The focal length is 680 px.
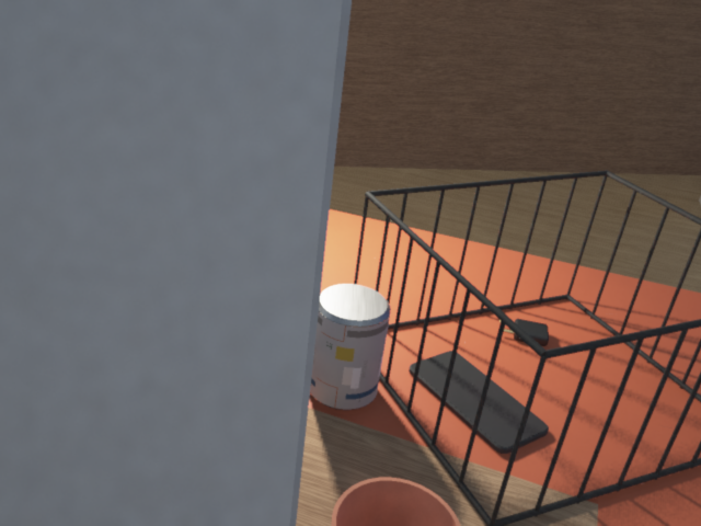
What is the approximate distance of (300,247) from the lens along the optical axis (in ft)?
0.932

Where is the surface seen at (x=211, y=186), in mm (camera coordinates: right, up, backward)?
(-55, 30, -267)

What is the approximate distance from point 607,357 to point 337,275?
349mm

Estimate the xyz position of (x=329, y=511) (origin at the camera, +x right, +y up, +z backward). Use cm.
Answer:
(-1.8, -21.1, -58.0)

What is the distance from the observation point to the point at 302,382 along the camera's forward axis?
0.320 meters

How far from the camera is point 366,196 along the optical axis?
0.717 m

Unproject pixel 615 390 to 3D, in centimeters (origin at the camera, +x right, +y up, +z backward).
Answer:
(29.2, -14.1, -77.8)

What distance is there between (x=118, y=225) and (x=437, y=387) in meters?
0.517

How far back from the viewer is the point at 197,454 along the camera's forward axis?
33.6 cm

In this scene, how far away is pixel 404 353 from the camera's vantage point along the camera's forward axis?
792 mm

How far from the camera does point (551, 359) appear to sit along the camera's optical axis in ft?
2.674

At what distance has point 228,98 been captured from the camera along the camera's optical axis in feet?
0.822

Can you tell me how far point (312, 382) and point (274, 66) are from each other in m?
0.488

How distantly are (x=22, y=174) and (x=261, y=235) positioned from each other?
0.096 metres

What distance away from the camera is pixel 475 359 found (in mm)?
797

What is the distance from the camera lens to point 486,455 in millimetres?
663
